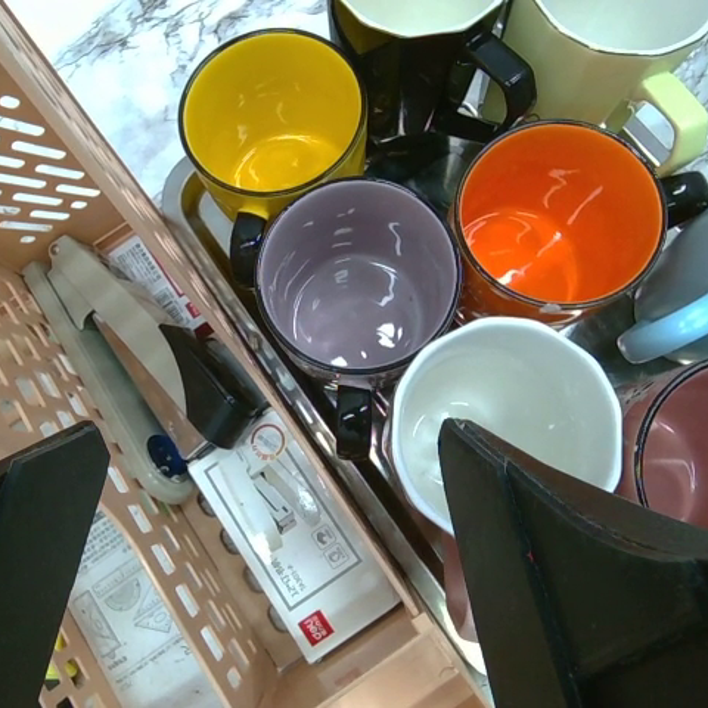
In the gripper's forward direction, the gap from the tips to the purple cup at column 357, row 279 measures 16.3 centimeters.
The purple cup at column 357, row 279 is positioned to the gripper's right.
